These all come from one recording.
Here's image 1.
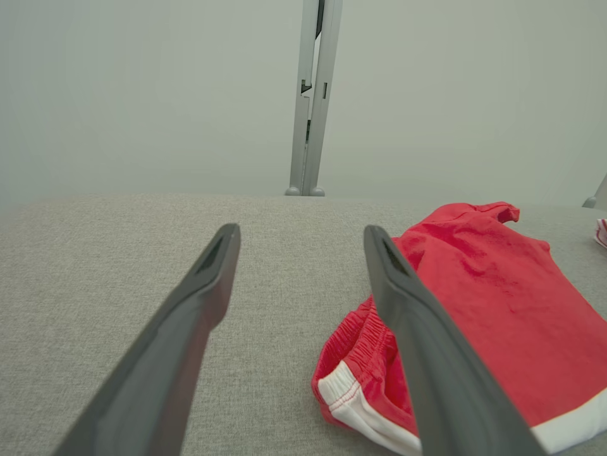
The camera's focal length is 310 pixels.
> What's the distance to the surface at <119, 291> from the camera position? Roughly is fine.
around 27cm
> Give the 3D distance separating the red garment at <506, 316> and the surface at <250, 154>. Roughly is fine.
around 63cm
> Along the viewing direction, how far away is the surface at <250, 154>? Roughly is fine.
around 75cm
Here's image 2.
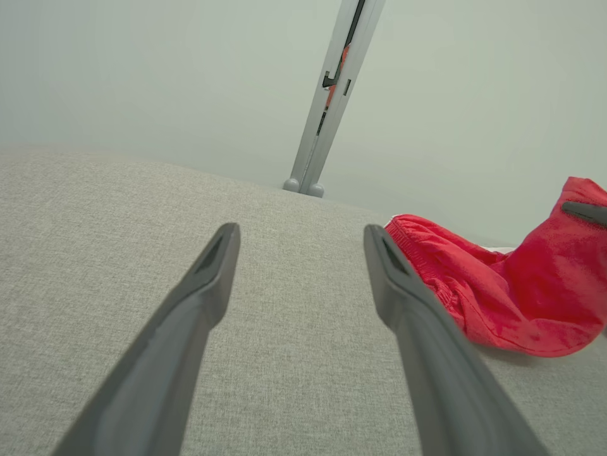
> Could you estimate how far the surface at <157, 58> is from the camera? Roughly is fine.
around 60cm
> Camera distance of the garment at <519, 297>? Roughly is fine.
around 30cm
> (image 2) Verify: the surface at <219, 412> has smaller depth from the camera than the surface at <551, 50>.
yes
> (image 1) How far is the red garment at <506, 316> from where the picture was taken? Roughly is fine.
around 26cm
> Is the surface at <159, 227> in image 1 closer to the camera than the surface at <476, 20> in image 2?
yes
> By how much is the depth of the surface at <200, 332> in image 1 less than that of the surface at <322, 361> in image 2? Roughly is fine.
16cm
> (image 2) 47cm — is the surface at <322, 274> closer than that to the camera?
yes
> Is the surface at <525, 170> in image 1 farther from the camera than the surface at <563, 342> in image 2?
yes
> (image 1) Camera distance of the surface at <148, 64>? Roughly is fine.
around 61cm
